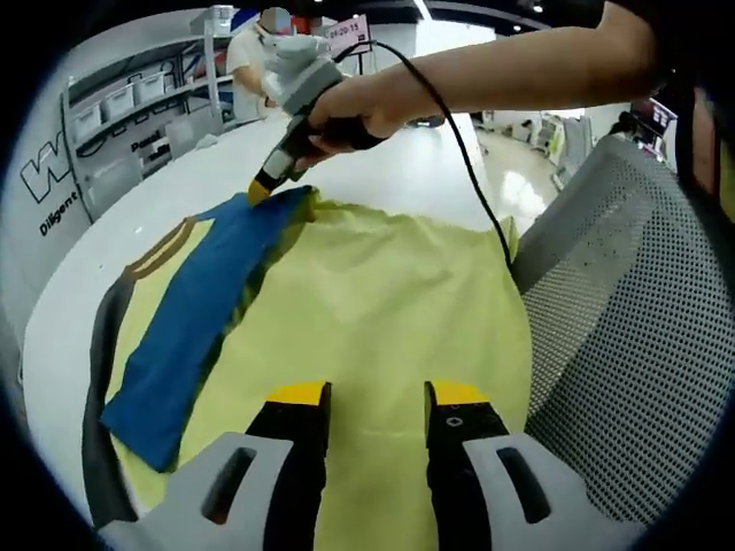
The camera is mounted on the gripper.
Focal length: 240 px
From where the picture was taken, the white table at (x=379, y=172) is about 35.1 centimetres away.
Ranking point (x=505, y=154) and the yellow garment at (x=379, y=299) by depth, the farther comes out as point (x=505, y=154).
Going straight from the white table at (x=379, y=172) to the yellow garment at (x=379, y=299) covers 24.5 centimetres.
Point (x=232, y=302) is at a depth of 17.2 centimetres.
